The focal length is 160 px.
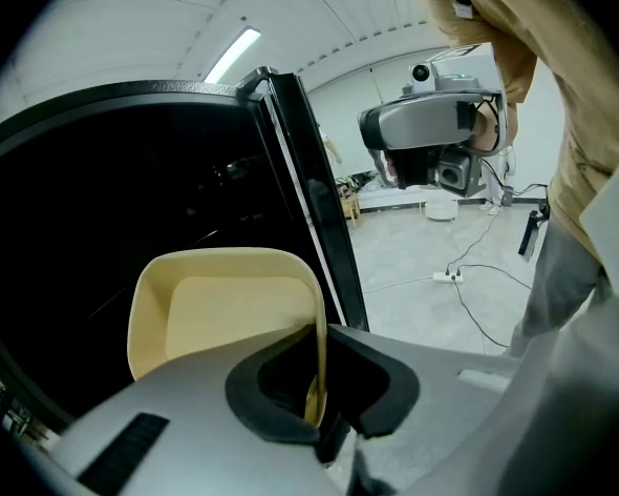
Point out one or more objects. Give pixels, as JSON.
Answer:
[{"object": "container", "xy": [219, 309]}]

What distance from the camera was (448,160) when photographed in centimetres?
13.0

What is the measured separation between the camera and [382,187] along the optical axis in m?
2.559

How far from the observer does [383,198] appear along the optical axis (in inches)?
101.77

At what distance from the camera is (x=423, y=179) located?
5.95 inches

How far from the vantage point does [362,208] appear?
292.8 centimetres

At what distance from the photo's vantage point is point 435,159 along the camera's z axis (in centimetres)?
13.8
